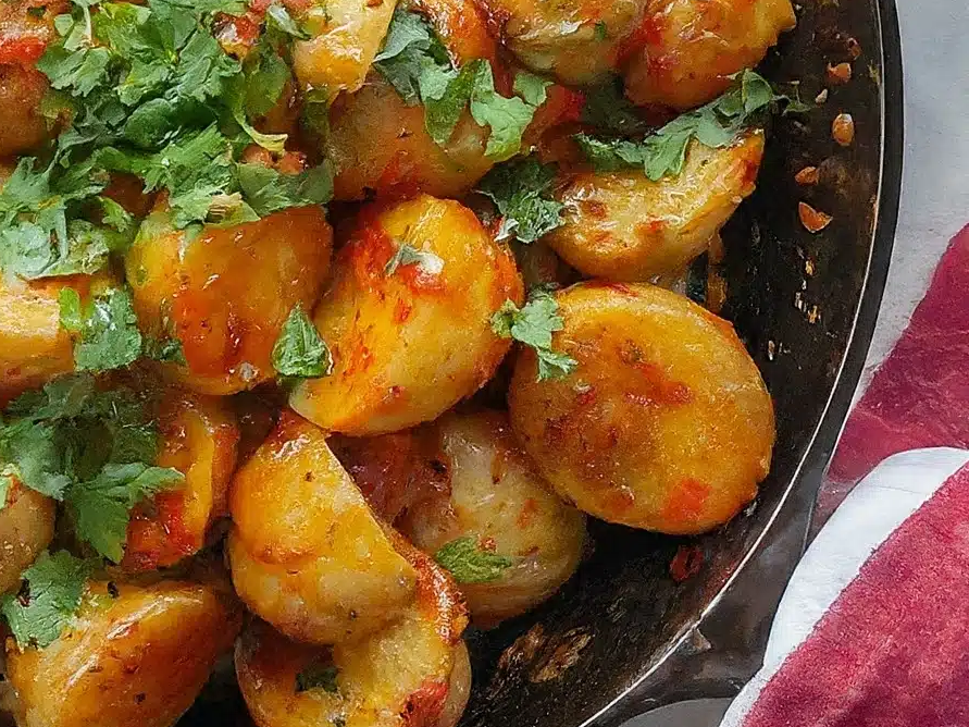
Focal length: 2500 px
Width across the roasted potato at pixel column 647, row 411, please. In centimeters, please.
Maybe 4.8 centimeters.
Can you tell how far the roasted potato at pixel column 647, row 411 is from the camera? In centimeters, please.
I'd estimate 47.9 centimeters.
